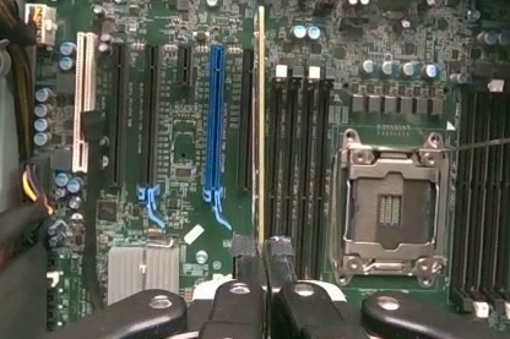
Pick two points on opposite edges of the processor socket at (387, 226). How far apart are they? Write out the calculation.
Actual span ≈ 8.3 cm
Edges: (386, 274), (391, 147)
Span in pixels = sqrt((391 - 386)^2 + (274 - 147)^2) = 127 px
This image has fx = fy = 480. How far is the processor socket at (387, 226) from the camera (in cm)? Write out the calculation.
Depth = focal length * actual span / span in pixels = 480 * 8.3 / 127 = 31.4 cm
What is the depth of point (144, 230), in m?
0.31
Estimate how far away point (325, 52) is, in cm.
31.2
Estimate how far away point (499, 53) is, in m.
0.32
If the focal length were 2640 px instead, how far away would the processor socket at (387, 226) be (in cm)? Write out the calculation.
Depth = focal length * actual span / span in pixels = 2640 * 8.3 / 127 = 172.5 cm
